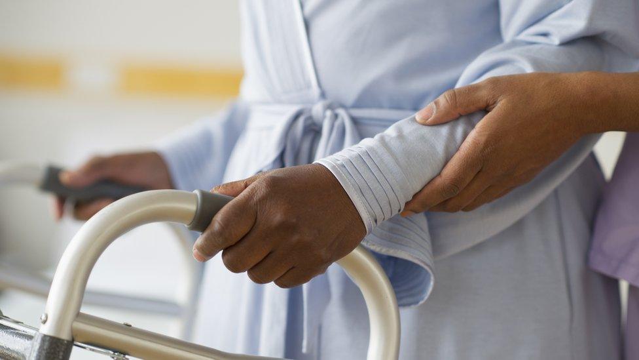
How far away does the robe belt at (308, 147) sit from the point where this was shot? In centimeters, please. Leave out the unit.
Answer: 83.0
